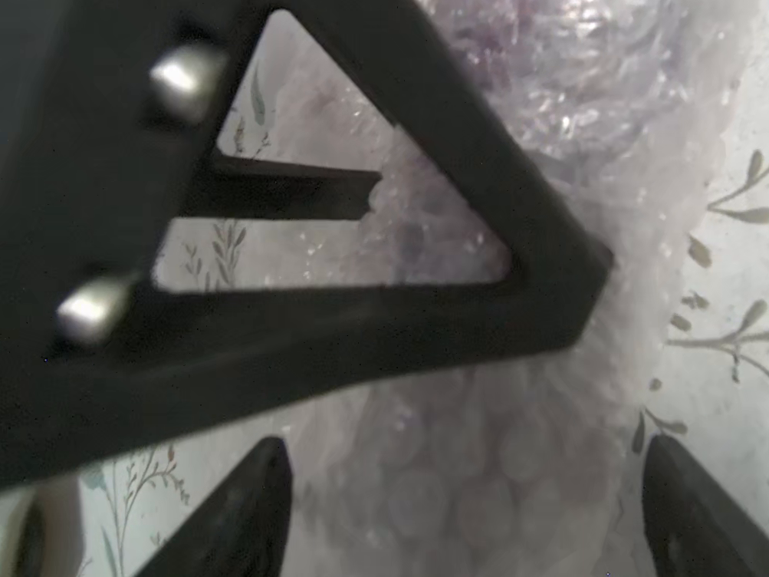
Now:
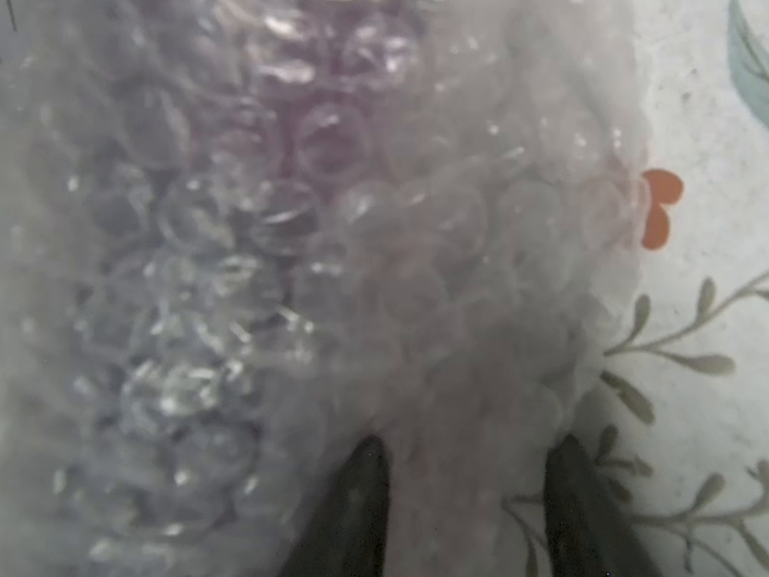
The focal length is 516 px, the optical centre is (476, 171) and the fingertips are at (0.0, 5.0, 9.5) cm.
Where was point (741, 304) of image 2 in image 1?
out of view
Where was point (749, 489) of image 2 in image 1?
out of view
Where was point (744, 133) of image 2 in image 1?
out of view
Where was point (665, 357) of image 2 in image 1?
[720, 213]
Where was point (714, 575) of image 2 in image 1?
[756, 381]
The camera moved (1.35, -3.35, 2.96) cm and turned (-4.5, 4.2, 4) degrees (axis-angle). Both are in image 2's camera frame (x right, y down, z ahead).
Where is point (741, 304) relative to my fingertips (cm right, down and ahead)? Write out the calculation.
Same point in image 1: out of view, so can't triangulate
Estimated depth ≈ 8.3 cm
Right of the camera = (x − centre x) × depth / focal length = (741 − 476) × 8.3 / 516 = 4.3 cm
Down from the camera = (y − centre y) × depth / focal length = (304 − 171) × 8.3 / 516 = 2.1 cm
Offset = (right, down, depth) − fingertips = (4.3, 2.1, 8.3) − (0.0, 5.0, 9.5) = (4.3, -2.9, -1.2) cm
Between the fingers? no
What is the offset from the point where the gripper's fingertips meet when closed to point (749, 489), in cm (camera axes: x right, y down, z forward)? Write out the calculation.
Same point in image 1: out of view, so can't triangulate
Estimated depth ≈ 8.1 cm
Right of the camera ≈ 4.4 cm
Down from the camera ≈ 4.7 cm
Offset = (right, down, depth) − fingertips = (4.4, 4.7, 8.1) − (0.0, 5.0, 9.5) = (4.4, -0.3, -1.4) cm
Between the fingers? maybe
